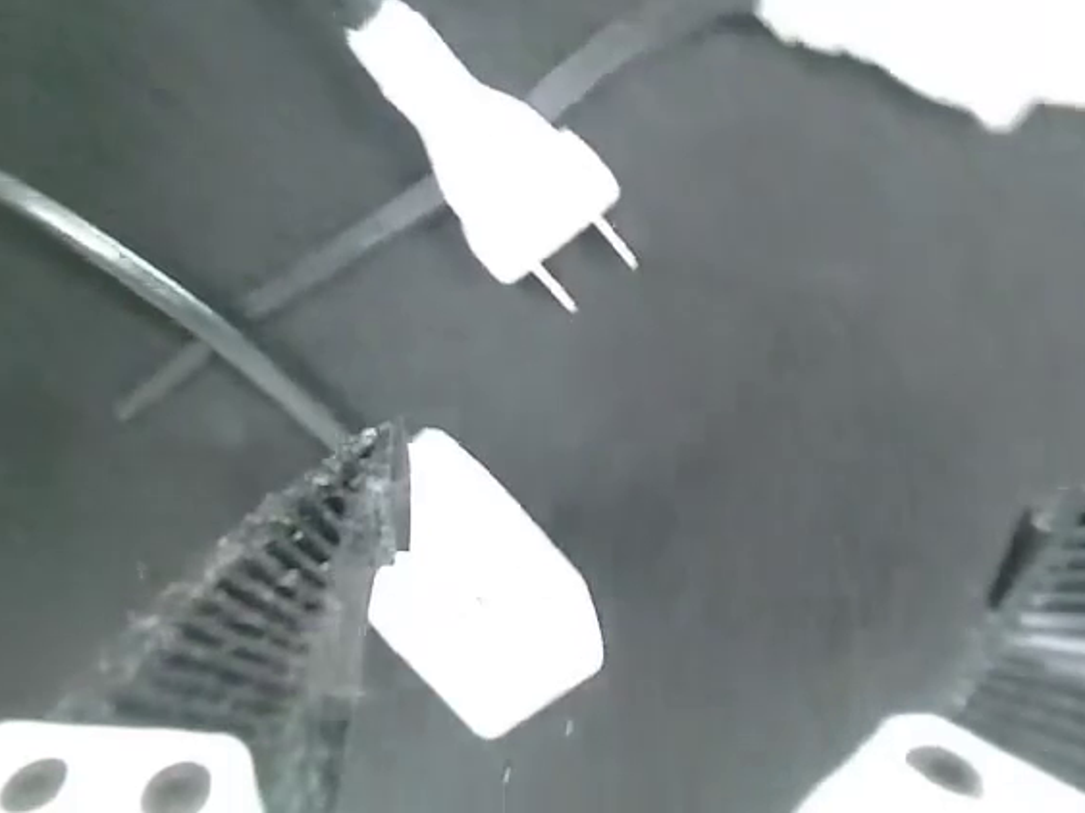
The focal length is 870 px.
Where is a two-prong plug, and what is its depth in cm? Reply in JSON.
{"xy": [500, 178], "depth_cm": 14.1}
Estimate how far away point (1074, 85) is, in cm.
14.4
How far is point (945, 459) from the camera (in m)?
0.175
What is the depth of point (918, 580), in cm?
18.6
